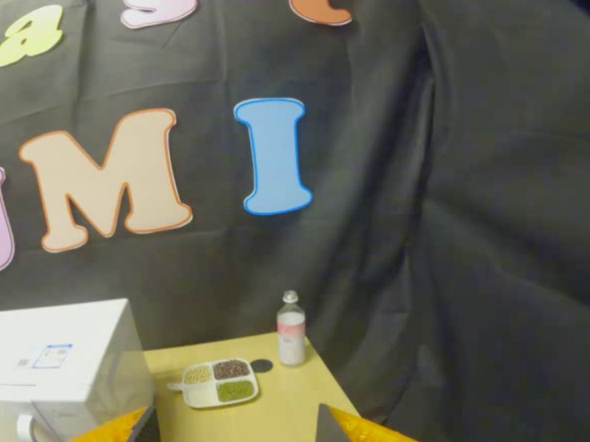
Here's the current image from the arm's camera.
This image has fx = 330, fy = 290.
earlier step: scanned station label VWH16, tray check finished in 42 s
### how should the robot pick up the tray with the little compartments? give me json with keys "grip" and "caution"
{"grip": "pinch the rim on one side and lift slowly", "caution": "keep it level so the contents don't spill or mix"}

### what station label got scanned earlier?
it was VWH16

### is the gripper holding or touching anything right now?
no, the gripper is open and isn't holding anything.

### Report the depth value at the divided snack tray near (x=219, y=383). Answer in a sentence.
That's 56.7cm.

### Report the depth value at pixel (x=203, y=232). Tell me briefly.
68.0cm.

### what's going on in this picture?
a robot gripper is facing a light wooden table with a white appliance, a sectioned tray and a bottle, in front of a black cloth with big colourful letters on it.

